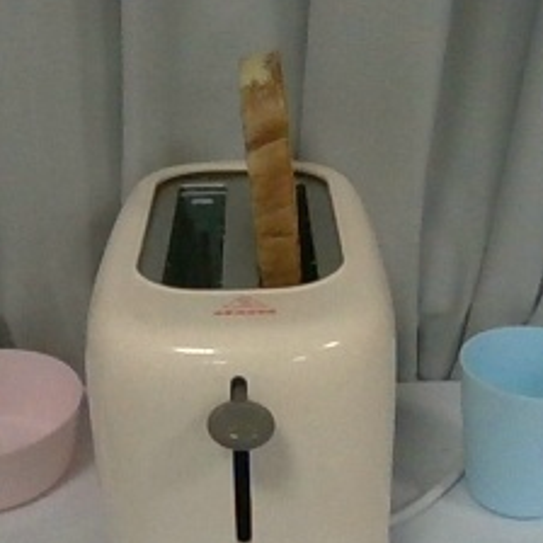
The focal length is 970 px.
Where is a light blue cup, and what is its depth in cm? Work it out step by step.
Pixel: (507, 423)
Edge pixels: (536, 328), (536, 517)
Size in the image = 517 - 328 = 189 px
True size ≈ 10.1 cm
Depth = focal length * true size / size in the image = 970 * 10.1 / 189 = 51.8 cm
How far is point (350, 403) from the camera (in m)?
0.37
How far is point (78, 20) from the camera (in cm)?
48.9
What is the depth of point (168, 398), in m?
0.37
